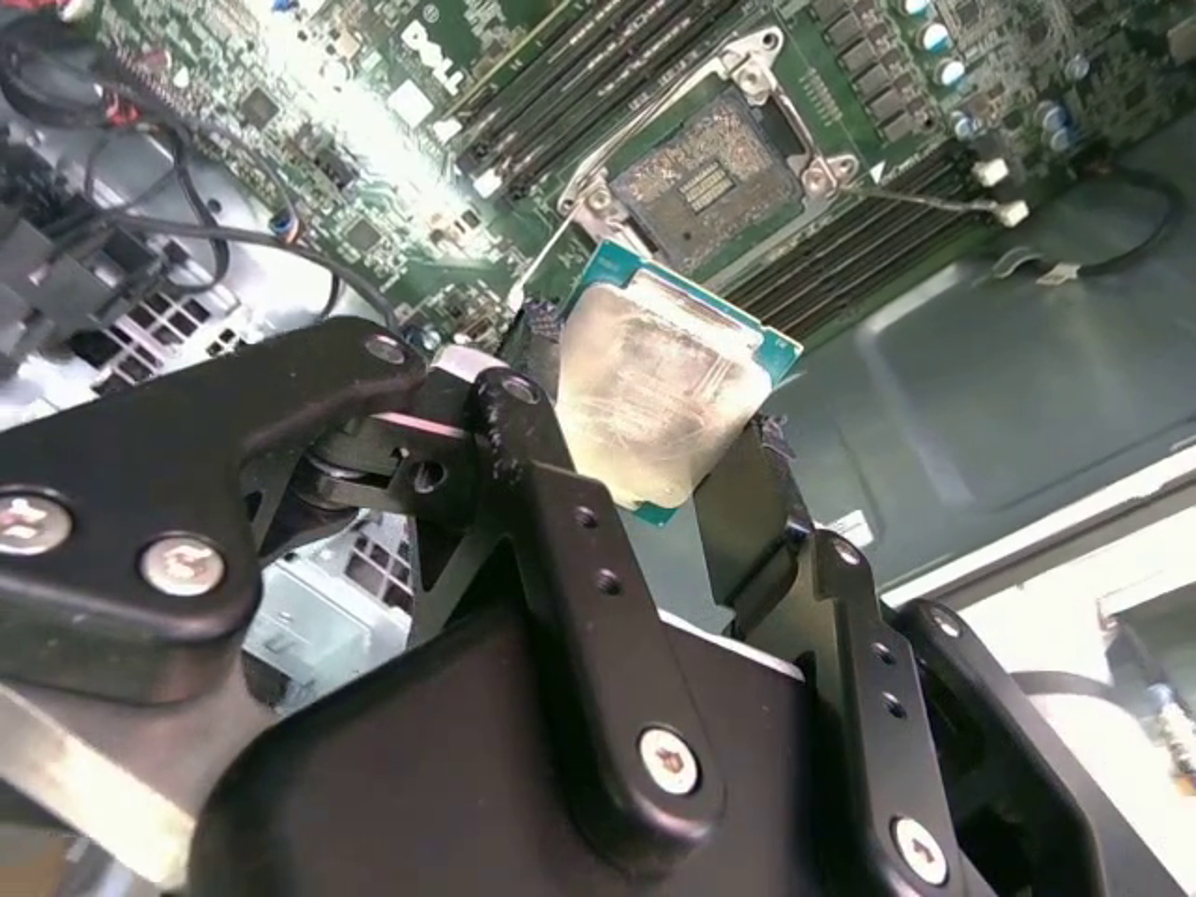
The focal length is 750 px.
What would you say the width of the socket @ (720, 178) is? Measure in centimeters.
7 centimeters
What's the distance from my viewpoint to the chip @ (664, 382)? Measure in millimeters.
143 millimeters
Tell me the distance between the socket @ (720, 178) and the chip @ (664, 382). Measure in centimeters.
17 centimeters
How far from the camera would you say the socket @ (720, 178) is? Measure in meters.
0.29 meters
